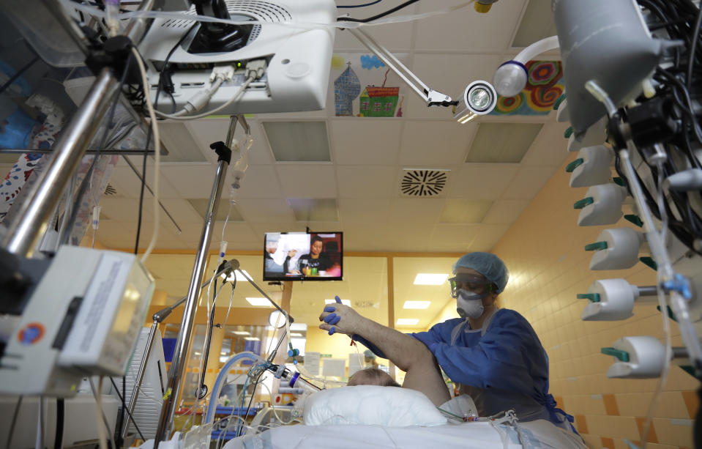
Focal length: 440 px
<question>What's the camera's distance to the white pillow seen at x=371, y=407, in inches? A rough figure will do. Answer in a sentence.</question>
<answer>Seen from the camera, the white pillow seen at x=371, y=407 lies at a depth of 64 inches.</answer>
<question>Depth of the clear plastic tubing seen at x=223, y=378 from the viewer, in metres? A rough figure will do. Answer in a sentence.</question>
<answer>The clear plastic tubing seen at x=223, y=378 is at a depth of 1.84 metres.</answer>
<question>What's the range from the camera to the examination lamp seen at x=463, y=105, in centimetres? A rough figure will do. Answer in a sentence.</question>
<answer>The examination lamp seen at x=463, y=105 is at a depth of 164 centimetres.</answer>
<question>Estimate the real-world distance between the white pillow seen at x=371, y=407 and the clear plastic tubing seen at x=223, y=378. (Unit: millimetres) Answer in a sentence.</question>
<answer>The distance of the white pillow seen at x=371, y=407 from the clear plastic tubing seen at x=223, y=378 is about 639 millimetres.</answer>
